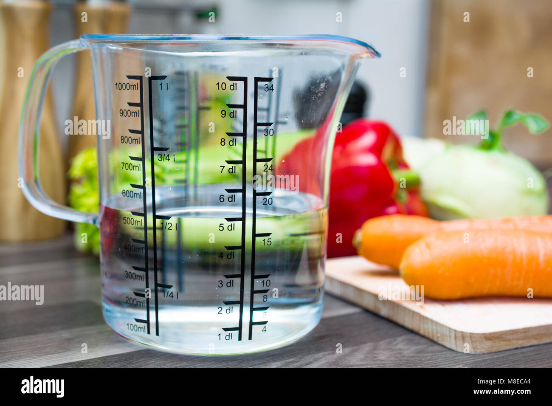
> Distance of the blue rim of measuring cup located at [220, 38] from the lens? Give it in centimeters.
34
> Distance of the red bell pepper located at [356, 178] from the lens? Give it in centimeters.
56
> Distance of the glass measuring cup located at [206, 181] from the lens? Give it in centimeters.
37
> Distance of pixel [119, 214] from the lens? Give it in centimeters.
37
> Distance of the green vegetable behind jug located at [485, 176] from the lens? Give it in centimeters.
61
> Distance of pixel [444, 198] from the lens? Give it in centimeters.
62
